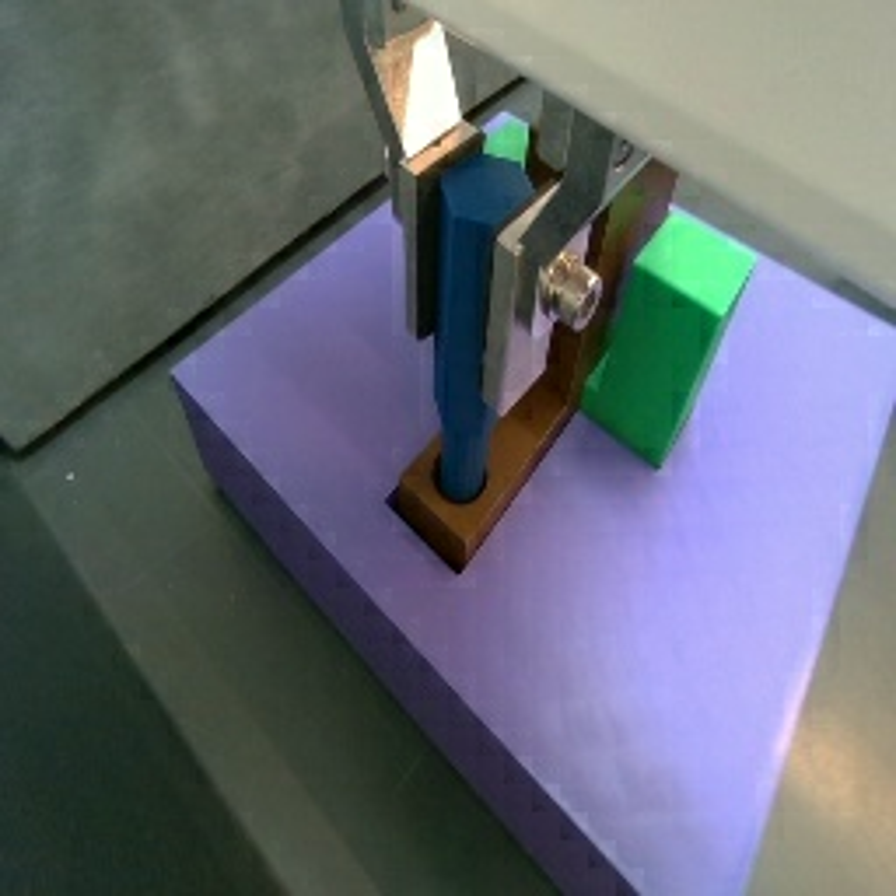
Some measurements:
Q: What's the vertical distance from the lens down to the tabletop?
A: The camera is at 21.0 centimeters.
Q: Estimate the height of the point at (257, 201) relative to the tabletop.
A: Its height is 2.6 centimeters.
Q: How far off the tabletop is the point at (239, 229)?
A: It's 2.2 centimeters up.
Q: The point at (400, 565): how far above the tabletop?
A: It's 5.3 centimeters up.
